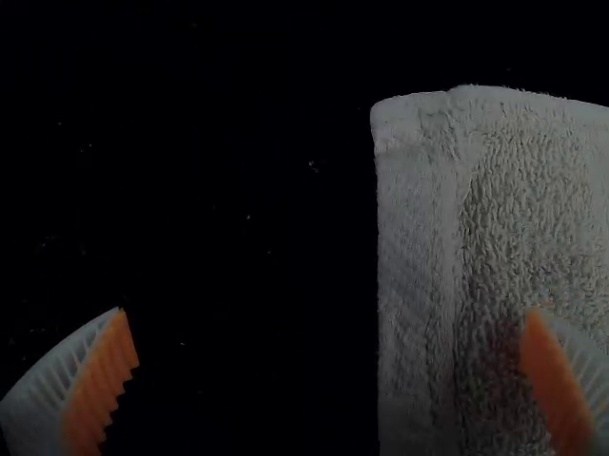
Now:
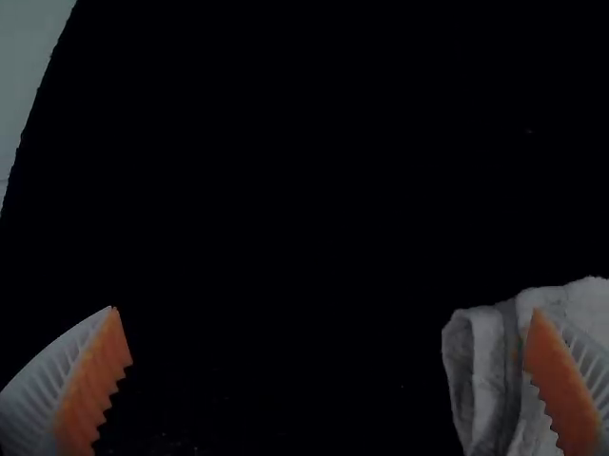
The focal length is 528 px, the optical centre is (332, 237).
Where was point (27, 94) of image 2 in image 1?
out of view
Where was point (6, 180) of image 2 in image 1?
out of view
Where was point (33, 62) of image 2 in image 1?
out of view
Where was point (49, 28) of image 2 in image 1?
out of view
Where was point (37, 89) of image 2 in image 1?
out of view
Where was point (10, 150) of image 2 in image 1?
out of view
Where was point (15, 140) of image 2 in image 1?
out of view
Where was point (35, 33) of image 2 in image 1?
out of view
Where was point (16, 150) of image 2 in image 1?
out of view
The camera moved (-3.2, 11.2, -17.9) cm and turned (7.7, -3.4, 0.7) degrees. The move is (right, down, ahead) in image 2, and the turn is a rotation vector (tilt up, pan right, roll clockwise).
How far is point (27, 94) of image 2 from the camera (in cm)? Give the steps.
Match in image 1: out of view, so can't triangulate
Depth by eye ≈ 32.9 cm
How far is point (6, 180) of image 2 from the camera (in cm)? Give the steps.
Match in image 1: out of view, so can't triangulate
Depth by eye ≈ 29.4 cm
